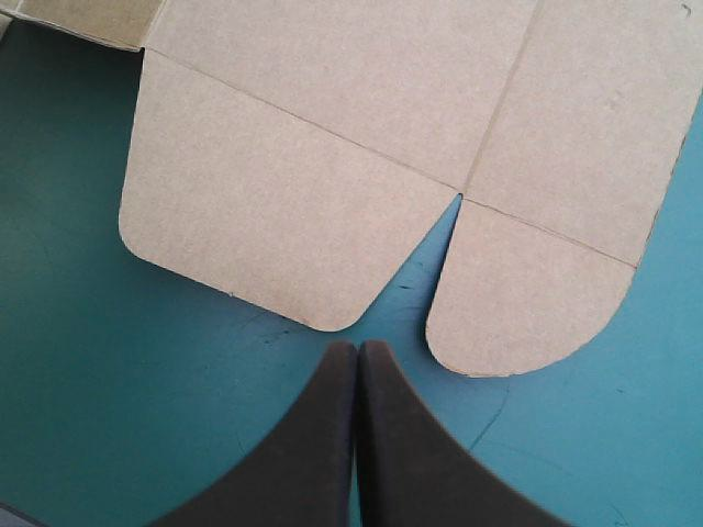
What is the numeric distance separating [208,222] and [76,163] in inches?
3.41

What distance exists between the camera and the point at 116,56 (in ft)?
1.014

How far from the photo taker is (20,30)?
1.020 feet

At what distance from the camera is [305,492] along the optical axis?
0.066 meters

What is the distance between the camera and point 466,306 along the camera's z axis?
11.17 inches

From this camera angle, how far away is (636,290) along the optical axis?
0.291 meters

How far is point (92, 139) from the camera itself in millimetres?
302

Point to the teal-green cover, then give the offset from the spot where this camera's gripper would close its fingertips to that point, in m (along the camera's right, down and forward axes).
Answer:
(132, 417), offset (-0.114, 0.061, 0.161)

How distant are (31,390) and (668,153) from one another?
361 mm

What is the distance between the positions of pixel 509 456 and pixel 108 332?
219 mm

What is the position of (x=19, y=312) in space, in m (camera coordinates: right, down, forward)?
(-0.176, 0.039, 0.291)

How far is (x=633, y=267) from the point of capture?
290mm

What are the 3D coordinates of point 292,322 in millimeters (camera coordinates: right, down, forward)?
(-31, 45, 289)

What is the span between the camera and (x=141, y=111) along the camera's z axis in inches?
11.24

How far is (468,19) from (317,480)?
0.286 meters
